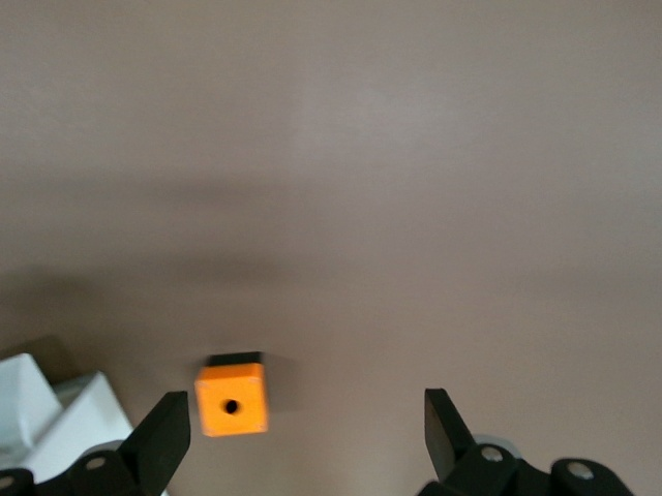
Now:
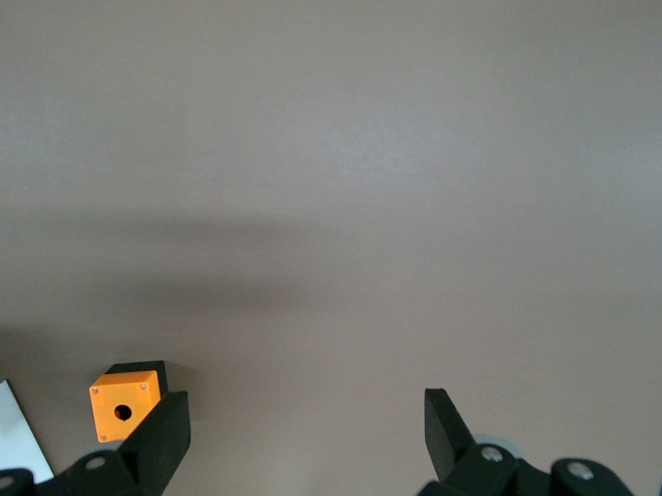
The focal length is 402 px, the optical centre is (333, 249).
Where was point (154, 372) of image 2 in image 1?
[257, 364]
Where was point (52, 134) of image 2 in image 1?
[150, 113]
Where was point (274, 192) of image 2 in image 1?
[386, 176]
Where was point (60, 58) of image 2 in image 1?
[160, 27]
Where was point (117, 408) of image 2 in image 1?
[225, 403]
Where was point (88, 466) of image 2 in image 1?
on the gripper
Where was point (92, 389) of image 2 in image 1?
[197, 382]
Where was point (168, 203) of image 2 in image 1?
[272, 187]
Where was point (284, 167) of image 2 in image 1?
[398, 149]
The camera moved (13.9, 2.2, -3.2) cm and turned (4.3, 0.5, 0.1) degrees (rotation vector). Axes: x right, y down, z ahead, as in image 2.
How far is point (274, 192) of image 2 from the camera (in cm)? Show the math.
In image 1: (386, 176)
Lens distortion: small
Corrected for the turn = (386, 176) rotated by (-4.3, -0.5, -0.1) degrees = (382, 207)
Disparity in x = 382 − 274 = 108 px
Pixels from centre = 382 − 333 = 49 px
Depth = (focal length × move right − pixels from centre × move ahead) / disparity = (402 × 13.9 − 49 × (-3.2)) / 108 = (5587.8 − (-156.8)) / 108 = 5744.6 / 108 = 53.2 cm
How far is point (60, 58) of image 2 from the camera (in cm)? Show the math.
In image 1: (160, 27)
Lens distortion: small
Corrected for the turn = (160, 27) rotated by (-4.3, -0.5, -0.1) degrees = (162, 64)
Disparity in x = 162 − 60 = 102 px
Pixels from centre = 162 − 333 = -171 px
Depth = (focal length × move right − pixels from centre × move ahead) / disparity = (402 × 13.9 − (-171) × (-3.2)) / 102 = (5587.8 − 547.2) / 102 = 5040.6 / 102 = 49.4 cm
